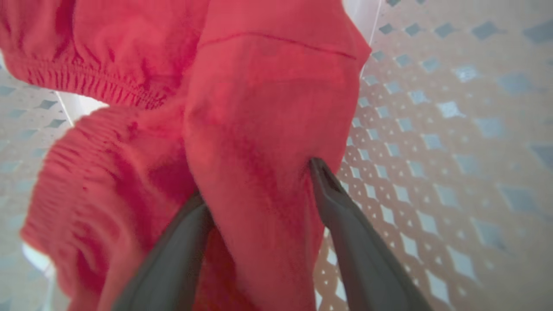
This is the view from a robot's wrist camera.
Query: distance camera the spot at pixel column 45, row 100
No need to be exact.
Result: about 13cm
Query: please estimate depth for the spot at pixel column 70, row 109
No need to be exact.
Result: about 14cm
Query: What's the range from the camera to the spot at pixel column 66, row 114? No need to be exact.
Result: about 14cm
